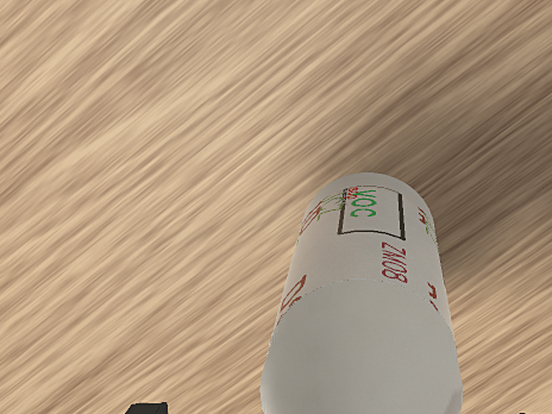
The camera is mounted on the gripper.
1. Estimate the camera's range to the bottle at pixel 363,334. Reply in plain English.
The depth of the bottle at pixel 363,334 is 175 millimeters.
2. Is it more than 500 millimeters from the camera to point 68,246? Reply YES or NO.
NO
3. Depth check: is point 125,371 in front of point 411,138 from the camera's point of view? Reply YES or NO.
NO
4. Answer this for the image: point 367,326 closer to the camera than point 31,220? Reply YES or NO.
YES
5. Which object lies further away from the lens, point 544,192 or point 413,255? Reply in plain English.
Ranking point 544,192 and point 413,255 by depth, the farther comes out as point 544,192.
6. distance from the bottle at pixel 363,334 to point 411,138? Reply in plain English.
From the bottle at pixel 363,334 to point 411,138 it is 113 millimeters.
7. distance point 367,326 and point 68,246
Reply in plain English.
The real-world distance between point 367,326 and point 68,246 is approximately 164 millimeters.
